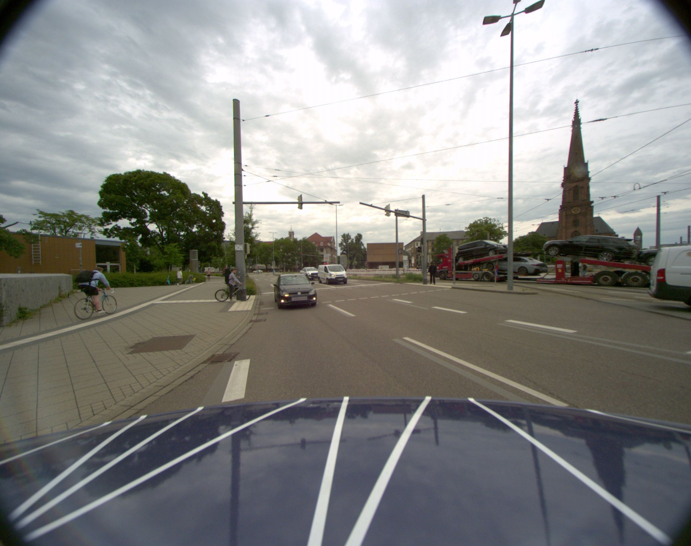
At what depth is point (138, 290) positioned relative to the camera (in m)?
20.5

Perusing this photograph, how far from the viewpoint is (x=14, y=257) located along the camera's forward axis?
1972cm

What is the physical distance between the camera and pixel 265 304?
42.3ft

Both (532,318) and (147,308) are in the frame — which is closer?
(532,318)

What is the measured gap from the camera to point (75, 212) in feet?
193

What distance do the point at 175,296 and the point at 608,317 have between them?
20.5 metres

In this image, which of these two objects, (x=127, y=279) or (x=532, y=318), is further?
(x=127, y=279)

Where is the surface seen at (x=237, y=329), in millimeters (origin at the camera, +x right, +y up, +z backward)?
(-3298, -1637, -7327)

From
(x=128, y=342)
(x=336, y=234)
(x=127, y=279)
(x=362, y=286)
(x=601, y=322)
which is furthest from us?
(x=336, y=234)

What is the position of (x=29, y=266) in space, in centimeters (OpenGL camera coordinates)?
(-3017, 89, -2304)

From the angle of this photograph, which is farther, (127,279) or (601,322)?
(127,279)

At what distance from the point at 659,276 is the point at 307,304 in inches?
436

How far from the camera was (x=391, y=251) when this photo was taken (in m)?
60.4

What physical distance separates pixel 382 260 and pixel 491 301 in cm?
5013

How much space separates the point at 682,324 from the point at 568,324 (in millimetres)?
2659

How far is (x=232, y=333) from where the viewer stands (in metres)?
6.94

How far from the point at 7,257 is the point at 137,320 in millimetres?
27536

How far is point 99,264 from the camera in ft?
89.6

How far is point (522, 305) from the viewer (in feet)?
31.5

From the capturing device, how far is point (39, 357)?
4.78m

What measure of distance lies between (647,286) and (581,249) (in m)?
12.1

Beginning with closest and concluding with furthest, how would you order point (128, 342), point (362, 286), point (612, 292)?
point (128, 342) → point (612, 292) → point (362, 286)

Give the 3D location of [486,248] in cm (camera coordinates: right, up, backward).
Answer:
(1286, 249, -2226)
